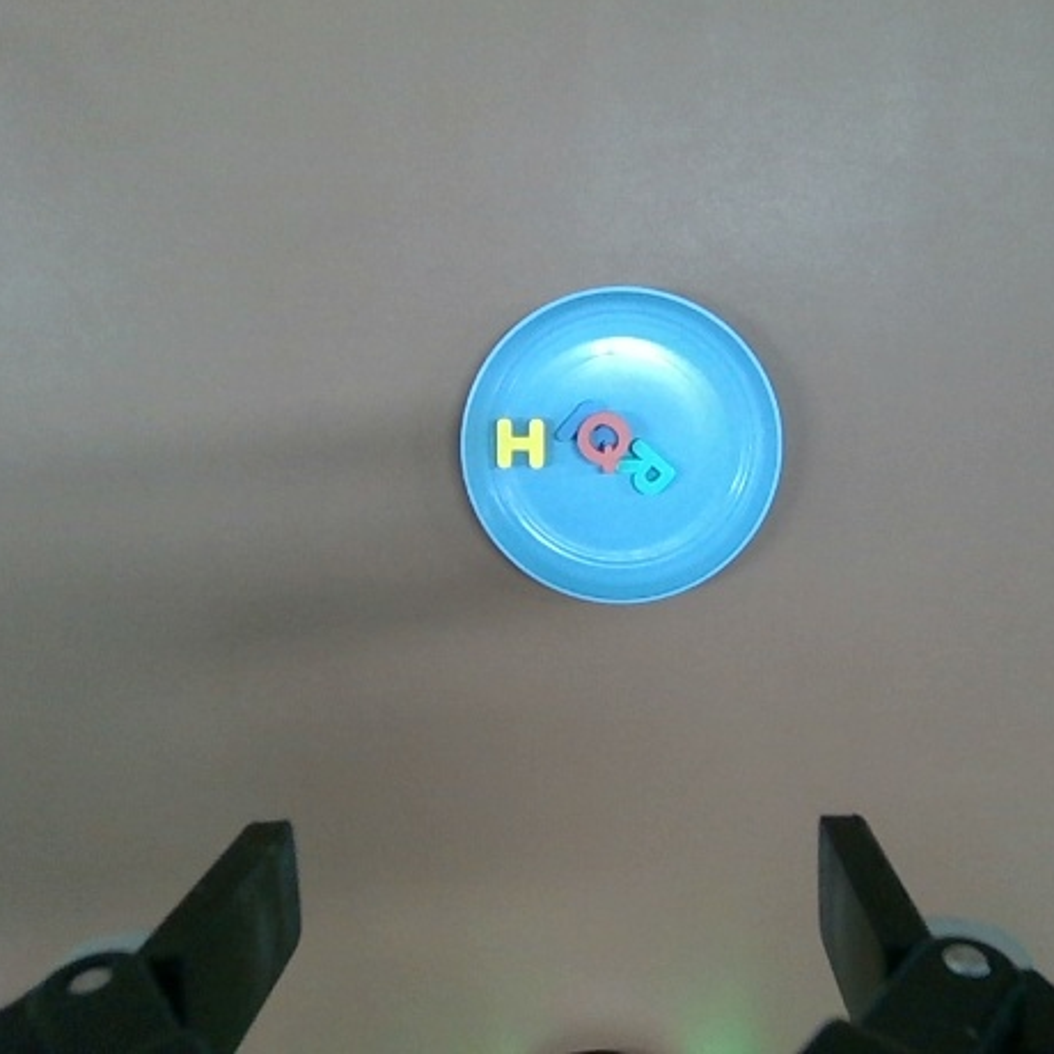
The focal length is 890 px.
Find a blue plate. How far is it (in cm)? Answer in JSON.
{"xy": [626, 546], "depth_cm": 57.6}
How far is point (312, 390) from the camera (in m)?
0.558
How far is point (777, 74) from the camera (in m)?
0.522
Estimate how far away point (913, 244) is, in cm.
54.4
